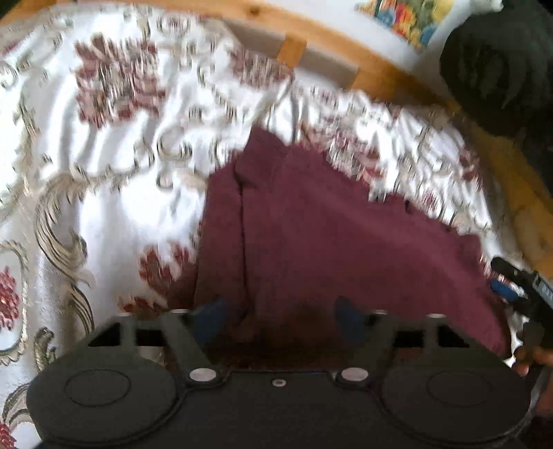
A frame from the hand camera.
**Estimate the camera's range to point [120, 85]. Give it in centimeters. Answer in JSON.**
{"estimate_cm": 23.2}

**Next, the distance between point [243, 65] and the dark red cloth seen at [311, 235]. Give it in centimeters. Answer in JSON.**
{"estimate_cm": 37.9}

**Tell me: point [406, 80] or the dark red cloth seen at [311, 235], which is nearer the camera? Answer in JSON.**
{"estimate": "dark red cloth seen at [311, 235]"}

